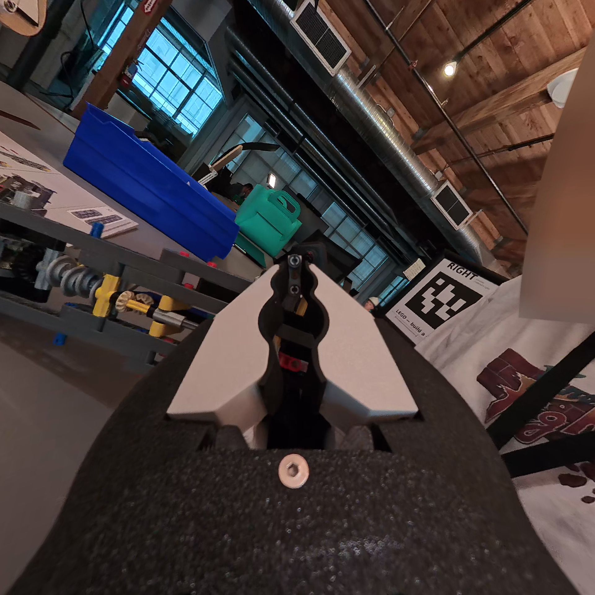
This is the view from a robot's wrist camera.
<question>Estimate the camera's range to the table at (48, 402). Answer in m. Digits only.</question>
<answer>0.13</answer>
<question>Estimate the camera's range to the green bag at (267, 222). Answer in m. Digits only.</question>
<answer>1.37</answer>
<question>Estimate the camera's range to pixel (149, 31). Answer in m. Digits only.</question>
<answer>3.23</answer>
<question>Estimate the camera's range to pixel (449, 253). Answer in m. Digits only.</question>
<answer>0.79</answer>
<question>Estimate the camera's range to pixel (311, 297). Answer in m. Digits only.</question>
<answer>0.11</answer>
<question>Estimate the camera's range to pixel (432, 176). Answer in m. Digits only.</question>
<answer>3.61</answer>
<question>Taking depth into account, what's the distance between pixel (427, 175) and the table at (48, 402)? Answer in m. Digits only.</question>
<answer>4.36</answer>
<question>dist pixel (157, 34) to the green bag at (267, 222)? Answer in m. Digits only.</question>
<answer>6.51</answer>
